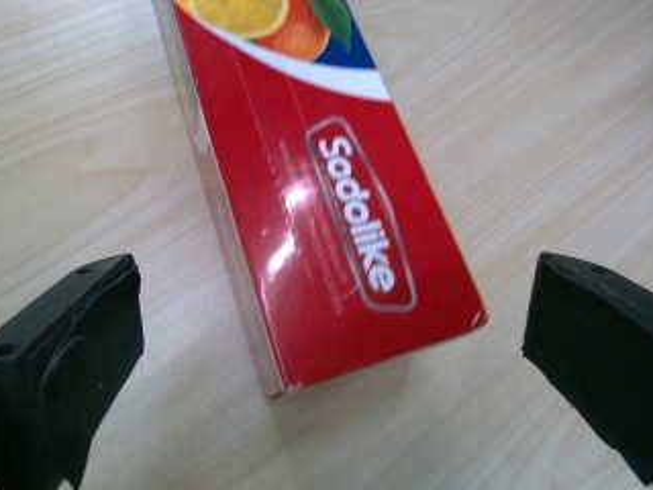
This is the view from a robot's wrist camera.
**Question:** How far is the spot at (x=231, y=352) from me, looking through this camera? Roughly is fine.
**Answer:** approximately 153mm

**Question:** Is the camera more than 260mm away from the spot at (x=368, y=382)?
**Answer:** no

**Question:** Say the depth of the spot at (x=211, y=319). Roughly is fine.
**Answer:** approximately 155mm

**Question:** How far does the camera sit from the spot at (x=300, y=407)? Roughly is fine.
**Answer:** approximately 151mm

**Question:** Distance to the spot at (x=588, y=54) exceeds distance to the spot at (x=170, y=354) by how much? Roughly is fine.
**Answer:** approximately 84mm

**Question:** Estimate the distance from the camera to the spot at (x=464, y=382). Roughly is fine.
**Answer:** approximately 165mm

